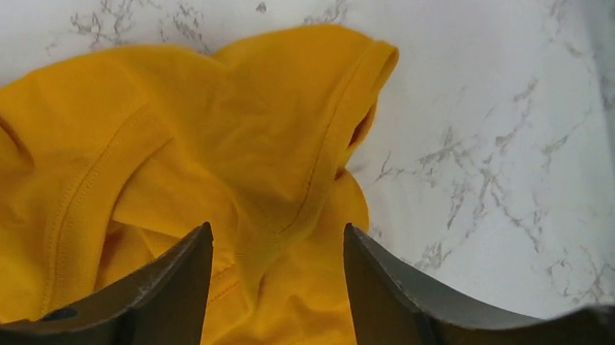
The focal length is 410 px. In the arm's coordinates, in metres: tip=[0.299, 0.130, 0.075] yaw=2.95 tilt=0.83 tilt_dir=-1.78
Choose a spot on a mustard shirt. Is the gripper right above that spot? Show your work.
Mustard shirt: pixel (94, 160)
Where the gripper would land: (277, 232)
Gap right in the image ≈ -0.083 m
Gap up in the image ≈ 0.029 m
Image right, in the arm's axes = (cos(yaw), sin(yaw)) = (cos(2.95), sin(2.95)) = (-0.982, 0.190)
Image up, in the arm's axes = (-sin(yaw), cos(yaw)) = (-0.190, -0.982)
Move = gap right × image right + gap up × image up = -0.083 × (-0.982, 0.190) + 0.029 × (-0.190, -0.982) = (0.076, -0.044) m
Goal = tip + move = (0.299, 0.130) + (0.076, -0.044) = (0.375, 0.086) m
Length of the move = √(0.076² + (-0.044)²) = 0.088 m
Lined up (within 0.02 m)? 0.088 ≥ 0.02, so no
